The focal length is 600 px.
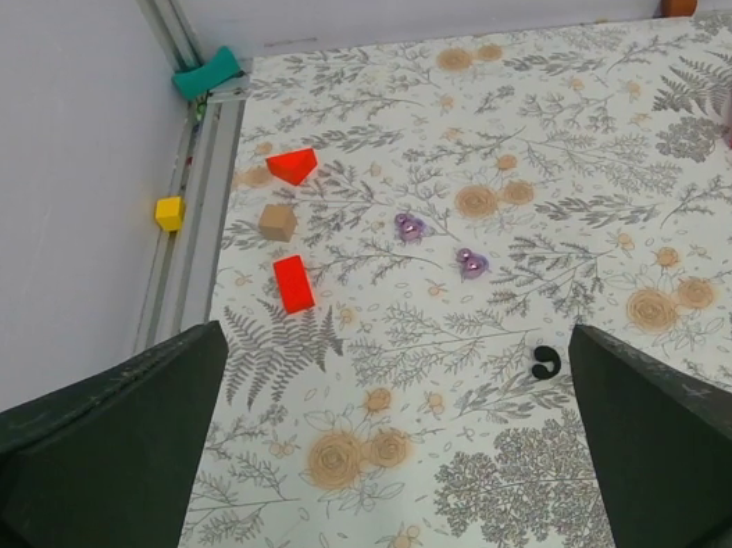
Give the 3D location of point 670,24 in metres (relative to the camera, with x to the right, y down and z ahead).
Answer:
(0.341, -0.281, 0.640)

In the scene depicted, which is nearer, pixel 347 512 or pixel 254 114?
pixel 347 512

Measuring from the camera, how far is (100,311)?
21.27 inches

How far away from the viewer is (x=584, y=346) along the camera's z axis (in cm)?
13.4

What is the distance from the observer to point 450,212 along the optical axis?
555 mm

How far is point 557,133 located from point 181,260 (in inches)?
15.54

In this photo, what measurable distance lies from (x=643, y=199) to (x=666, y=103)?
0.128m

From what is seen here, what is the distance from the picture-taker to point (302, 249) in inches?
22.06

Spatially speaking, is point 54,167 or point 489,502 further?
point 54,167

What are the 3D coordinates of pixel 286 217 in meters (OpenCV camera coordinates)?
(-0.072, -0.053, 0.555)

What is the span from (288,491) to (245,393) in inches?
3.50

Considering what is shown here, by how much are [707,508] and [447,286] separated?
17.27 inches

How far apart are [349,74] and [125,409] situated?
62.7 centimetres

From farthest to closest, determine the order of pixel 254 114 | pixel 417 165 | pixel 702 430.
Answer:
pixel 254 114, pixel 417 165, pixel 702 430

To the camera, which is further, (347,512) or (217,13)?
(217,13)

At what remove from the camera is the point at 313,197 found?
23.23 inches

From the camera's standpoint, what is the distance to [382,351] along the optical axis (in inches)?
19.46

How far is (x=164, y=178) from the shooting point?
26.54 inches

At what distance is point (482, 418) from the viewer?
1.486 ft

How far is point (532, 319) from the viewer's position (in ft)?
1.598

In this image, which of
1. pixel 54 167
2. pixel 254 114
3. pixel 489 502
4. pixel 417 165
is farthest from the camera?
pixel 254 114

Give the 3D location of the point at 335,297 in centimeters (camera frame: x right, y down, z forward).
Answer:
(-2.6, 2.0, 52.7)

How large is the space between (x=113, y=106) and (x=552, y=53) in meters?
0.459
